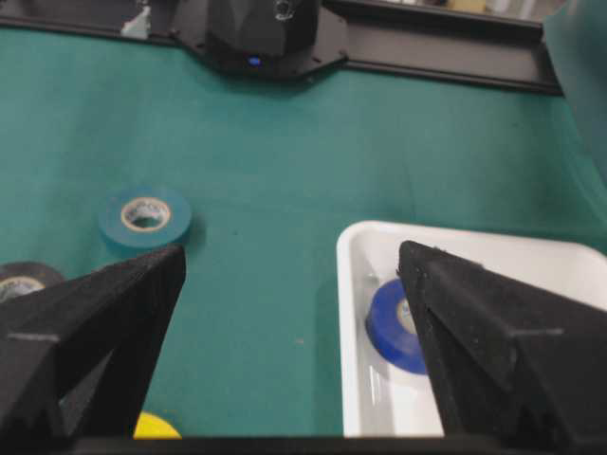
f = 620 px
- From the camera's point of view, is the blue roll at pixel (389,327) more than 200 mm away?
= Yes.
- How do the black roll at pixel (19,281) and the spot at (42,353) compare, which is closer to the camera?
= spot at (42,353)
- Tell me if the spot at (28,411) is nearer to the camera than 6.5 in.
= Yes.
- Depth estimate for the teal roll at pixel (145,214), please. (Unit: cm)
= 49
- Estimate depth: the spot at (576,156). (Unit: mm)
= 636
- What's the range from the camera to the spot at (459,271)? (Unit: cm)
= 12
